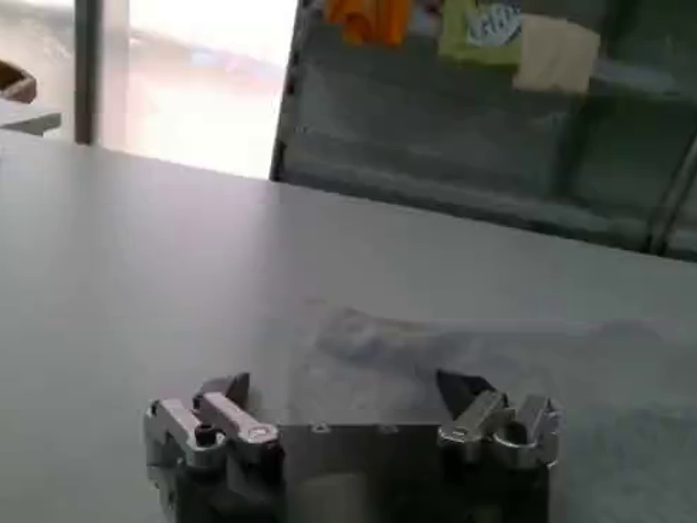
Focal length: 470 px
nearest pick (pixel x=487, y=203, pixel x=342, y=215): pixel x=342, y=215
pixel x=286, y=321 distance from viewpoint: 28.3 cm
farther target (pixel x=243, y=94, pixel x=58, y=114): pixel x=243, y=94
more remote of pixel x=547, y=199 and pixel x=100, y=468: pixel x=547, y=199
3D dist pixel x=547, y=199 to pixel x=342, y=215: 97.9 cm
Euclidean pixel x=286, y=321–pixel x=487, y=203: 101.2 cm
